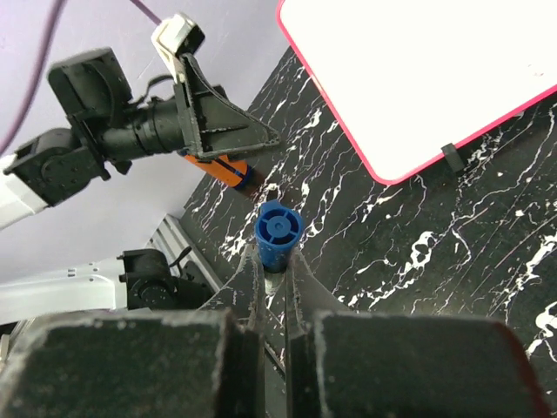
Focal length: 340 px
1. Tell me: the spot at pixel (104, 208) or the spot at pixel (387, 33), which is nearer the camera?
spot at pixel (387, 33)
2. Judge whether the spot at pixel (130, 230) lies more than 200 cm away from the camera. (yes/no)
No
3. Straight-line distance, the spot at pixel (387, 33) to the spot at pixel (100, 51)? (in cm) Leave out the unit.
31.0
